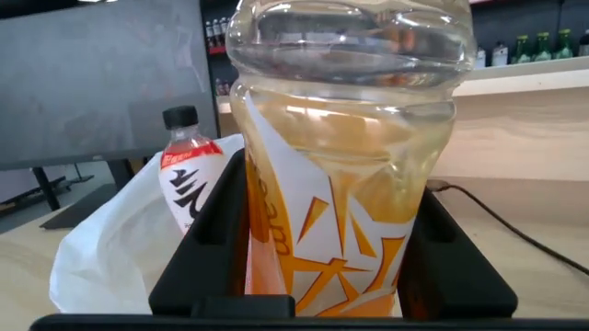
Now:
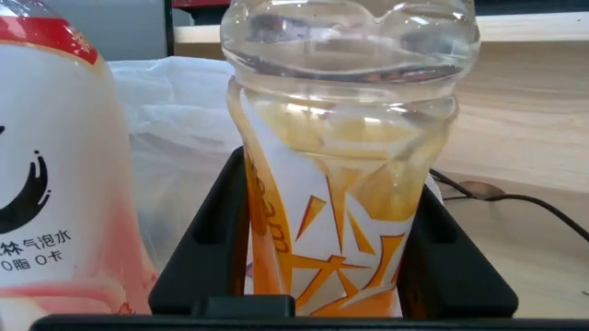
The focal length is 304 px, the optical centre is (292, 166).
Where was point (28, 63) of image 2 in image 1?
[210, 160]
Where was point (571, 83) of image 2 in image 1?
[475, 111]
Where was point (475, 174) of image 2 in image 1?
[432, 176]
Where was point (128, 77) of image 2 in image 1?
hidden
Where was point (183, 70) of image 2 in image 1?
[240, 141]
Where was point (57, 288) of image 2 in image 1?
hidden
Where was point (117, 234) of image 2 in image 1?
hidden
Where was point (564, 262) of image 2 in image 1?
[472, 222]
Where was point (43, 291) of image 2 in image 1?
hidden
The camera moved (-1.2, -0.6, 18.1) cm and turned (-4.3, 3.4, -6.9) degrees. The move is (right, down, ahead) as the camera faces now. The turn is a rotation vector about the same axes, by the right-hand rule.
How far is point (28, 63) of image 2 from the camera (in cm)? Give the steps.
Same point in image 1: (210, 160)
Lens distortion: small
With the camera's turn undone = (210, 160) rotated by (4.3, -3.4, 6.9) degrees = (193, 126)
Disparity in x = 193 - 28 = 165 px
Pixels from centre = 193 - 292 = -99 px
Depth = (focal length × move right - pixels from centre × move ahead) / disparity = (304 × (-1.2) - (-99) × 18.1) / 165 = (-364.8 - (-1791.9)) / 165 = 1427.1 / 165 = 8.6 cm
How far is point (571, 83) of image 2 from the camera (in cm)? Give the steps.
Same point in image 1: (475, 111)
Lens distortion: small
With the camera's turn undone = (475, 111) rotated by (4.3, -3.4, 6.9) degrees = (460, 110)
Disparity in x = 460 - 571 = -111 px
Pixels from centre = 460 - 292 = 168 px
Depth = (focal length × move right - pixels from centre × move ahead) / disparity = (304 × (-1.2) - 168 × 18.1) / (-111) = (-364.8 - 3040.8) / (-111) = -3405.6 / (-111) = 30.7 cm
